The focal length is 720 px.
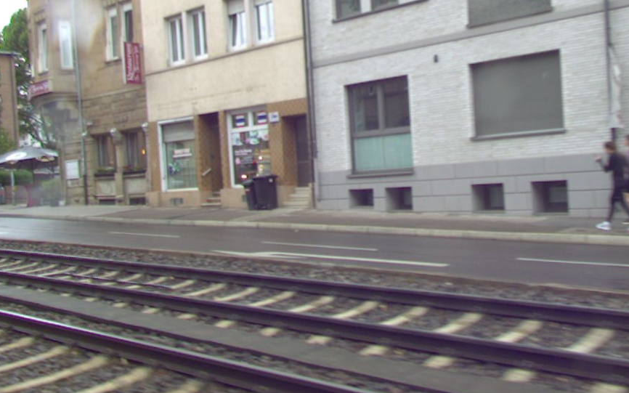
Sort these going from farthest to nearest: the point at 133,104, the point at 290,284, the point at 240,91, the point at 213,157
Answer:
1. the point at 133,104
2. the point at 213,157
3. the point at 240,91
4. the point at 290,284

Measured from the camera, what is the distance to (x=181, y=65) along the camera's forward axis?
2583 centimetres

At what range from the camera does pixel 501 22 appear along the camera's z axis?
16.8 meters

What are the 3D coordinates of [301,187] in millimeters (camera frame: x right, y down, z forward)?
(-362, -285, 22490)

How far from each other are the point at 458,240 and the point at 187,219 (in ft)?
33.9

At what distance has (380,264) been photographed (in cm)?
1061

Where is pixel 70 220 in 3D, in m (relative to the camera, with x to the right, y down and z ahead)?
(-8.53, 0.80, 25.79)

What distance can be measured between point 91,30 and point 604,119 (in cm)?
2125

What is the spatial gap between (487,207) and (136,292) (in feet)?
37.2

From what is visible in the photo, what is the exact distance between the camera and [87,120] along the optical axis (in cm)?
2997

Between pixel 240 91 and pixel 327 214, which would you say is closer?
pixel 327 214

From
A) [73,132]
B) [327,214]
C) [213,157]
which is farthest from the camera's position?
[73,132]

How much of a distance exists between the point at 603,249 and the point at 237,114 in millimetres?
14015

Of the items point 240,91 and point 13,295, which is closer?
point 13,295

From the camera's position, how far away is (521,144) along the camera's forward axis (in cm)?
1659

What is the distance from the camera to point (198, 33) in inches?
985

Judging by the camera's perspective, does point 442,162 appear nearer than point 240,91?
Yes

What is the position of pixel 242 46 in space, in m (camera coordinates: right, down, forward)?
(-2.34, -4.76, 23.58)

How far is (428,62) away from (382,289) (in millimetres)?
11280

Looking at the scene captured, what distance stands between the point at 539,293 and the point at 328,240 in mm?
7762

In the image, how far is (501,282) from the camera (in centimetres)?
788

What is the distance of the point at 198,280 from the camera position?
10.2m

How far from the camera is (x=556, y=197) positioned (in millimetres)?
16899
